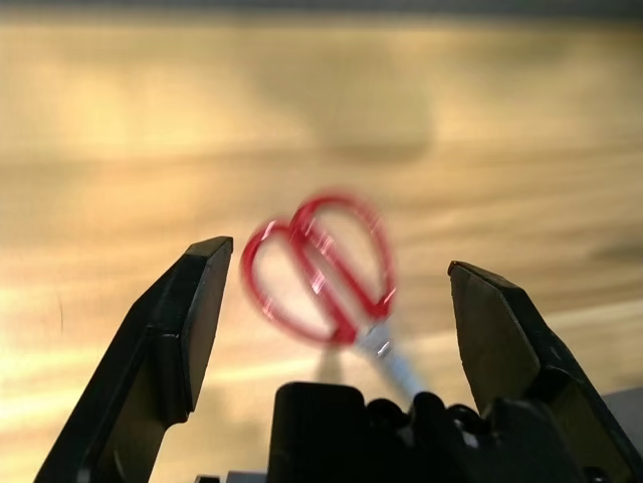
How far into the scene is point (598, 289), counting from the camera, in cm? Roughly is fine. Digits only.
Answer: 23
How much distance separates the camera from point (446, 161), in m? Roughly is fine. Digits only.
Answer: 0.25
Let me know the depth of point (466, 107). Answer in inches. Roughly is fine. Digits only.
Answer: 10
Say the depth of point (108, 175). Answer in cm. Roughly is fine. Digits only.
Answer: 23
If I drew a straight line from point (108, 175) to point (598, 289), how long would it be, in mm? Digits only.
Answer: 302
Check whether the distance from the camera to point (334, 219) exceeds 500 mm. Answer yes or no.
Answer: no
